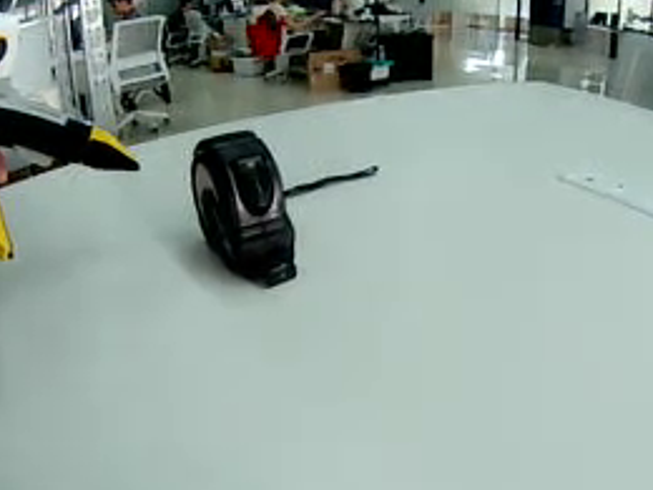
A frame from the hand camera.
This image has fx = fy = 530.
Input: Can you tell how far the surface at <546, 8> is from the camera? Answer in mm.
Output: 5268
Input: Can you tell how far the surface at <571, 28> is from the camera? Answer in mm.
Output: 5232
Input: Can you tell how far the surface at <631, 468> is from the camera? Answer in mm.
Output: 191
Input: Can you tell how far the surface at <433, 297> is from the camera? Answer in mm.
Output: 324
